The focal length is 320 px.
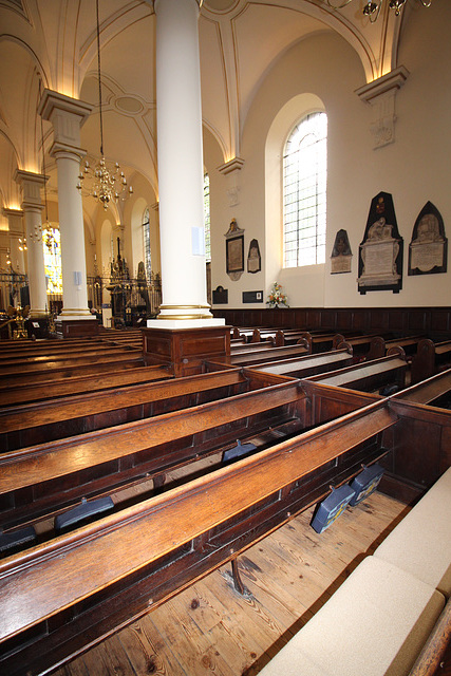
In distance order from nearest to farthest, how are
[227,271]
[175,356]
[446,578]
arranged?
[446,578] < [175,356] < [227,271]

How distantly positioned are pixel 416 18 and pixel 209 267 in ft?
28.0

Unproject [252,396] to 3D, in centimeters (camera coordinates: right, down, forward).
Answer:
(19, 40, 221)

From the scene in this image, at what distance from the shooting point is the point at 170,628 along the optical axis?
54.9 inches

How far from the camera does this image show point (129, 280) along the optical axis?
530 inches

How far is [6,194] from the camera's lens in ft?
47.1

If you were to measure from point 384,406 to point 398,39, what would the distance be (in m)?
8.16

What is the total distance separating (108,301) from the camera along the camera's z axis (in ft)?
58.6

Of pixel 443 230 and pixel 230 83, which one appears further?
pixel 230 83

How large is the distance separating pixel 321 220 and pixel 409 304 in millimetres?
3547

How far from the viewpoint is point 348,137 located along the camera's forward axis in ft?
25.0

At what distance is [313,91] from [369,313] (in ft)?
19.4

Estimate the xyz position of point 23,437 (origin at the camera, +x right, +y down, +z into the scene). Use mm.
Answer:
(-1250, 618, 2008)

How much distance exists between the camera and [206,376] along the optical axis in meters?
2.79

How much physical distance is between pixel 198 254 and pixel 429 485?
280 cm

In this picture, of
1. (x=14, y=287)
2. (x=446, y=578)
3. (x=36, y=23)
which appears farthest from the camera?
(x=14, y=287)

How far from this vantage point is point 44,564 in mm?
856

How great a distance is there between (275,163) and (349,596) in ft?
35.4

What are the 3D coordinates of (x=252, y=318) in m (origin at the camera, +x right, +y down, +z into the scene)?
(0.88, -0.63, 10.39)

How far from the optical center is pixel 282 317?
9547 millimetres

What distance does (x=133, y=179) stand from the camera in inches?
621

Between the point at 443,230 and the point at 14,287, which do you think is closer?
the point at 443,230

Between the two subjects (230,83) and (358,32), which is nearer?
(358,32)
